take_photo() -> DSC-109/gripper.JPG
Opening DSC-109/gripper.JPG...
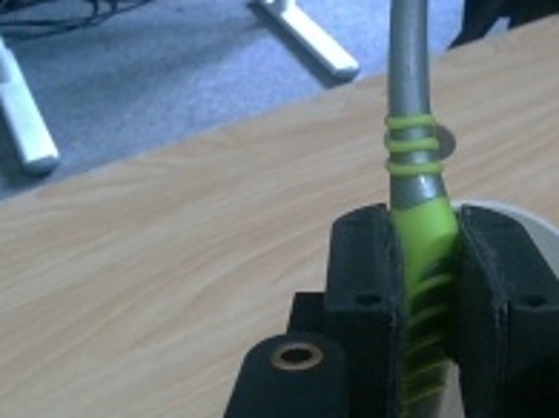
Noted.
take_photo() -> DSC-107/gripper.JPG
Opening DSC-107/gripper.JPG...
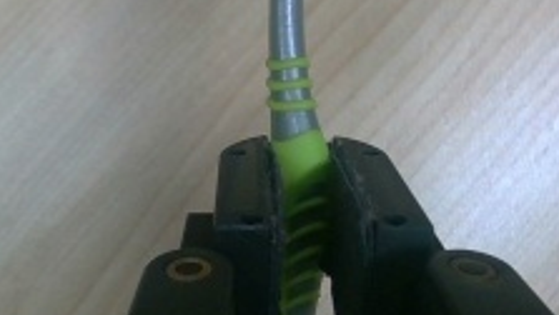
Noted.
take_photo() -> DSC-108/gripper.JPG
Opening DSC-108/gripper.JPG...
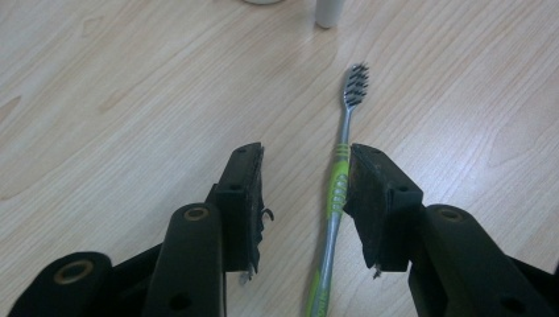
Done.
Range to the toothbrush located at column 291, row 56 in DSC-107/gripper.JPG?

The toothbrush located at column 291, row 56 in DSC-107/gripper.JPG has a depth from the camera of 0.099 m.

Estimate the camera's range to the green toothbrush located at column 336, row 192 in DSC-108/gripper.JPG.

The depth of the green toothbrush located at column 336, row 192 in DSC-108/gripper.JPG is 0.181 m.

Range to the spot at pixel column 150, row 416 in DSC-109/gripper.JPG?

The photo places the spot at pixel column 150, row 416 in DSC-109/gripper.JPG at a depth of 0.286 m.

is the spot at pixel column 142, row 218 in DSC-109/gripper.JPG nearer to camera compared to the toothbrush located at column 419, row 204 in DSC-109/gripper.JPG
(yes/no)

No.

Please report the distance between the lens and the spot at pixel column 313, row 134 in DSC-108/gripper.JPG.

The distance from the camera to the spot at pixel column 313, row 134 in DSC-108/gripper.JPG comes out to 0.198 m.

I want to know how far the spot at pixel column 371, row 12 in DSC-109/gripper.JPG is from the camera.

From the lens, the spot at pixel column 371, row 12 in DSC-109/gripper.JPG is about 1.713 m away.

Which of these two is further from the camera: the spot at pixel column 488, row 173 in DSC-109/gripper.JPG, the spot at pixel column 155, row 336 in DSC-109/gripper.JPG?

Of the spot at pixel column 488, row 173 in DSC-109/gripper.JPG and the spot at pixel column 155, row 336 in DSC-109/gripper.JPG, the one sitting further away is the spot at pixel column 488, row 173 in DSC-109/gripper.JPG.

